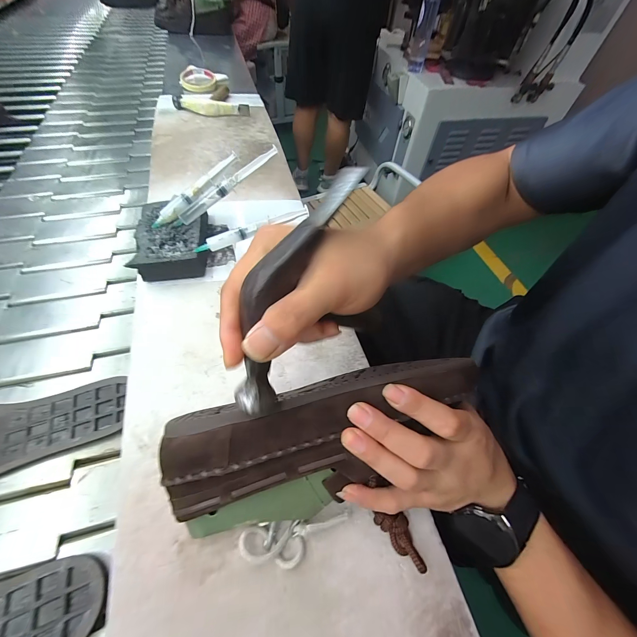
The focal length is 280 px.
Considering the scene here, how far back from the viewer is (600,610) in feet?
0.638

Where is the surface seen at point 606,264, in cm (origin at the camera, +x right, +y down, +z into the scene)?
(23.1, -4.3, 22.4)

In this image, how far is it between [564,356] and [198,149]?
2.164 ft

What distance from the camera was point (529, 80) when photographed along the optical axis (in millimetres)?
1113

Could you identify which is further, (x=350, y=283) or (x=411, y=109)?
(x=411, y=109)

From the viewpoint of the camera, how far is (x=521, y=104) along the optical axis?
46.79 inches

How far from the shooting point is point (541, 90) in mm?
1157

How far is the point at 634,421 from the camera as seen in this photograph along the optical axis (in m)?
0.190

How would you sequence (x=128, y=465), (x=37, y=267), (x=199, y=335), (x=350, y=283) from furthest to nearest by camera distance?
(x=37, y=267) → (x=199, y=335) → (x=128, y=465) → (x=350, y=283)

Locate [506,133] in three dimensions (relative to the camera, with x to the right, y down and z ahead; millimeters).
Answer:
(860, -851, 1277)

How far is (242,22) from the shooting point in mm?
1683

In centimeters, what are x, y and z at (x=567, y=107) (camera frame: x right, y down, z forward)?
(112.2, -95.4, 125.5)

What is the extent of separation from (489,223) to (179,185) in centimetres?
48.8

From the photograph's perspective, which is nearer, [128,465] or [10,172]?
[128,465]

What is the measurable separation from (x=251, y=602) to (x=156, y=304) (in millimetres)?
302

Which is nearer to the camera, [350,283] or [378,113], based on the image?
[350,283]

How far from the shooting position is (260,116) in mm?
658

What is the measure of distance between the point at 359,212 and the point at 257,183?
19.38 inches

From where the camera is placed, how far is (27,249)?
0.455 metres

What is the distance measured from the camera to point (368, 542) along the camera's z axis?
0.228 metres

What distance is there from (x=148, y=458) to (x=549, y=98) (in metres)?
1.831

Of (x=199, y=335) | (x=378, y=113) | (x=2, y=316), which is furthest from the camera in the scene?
(x=378, y=113)

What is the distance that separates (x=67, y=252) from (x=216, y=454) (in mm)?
479
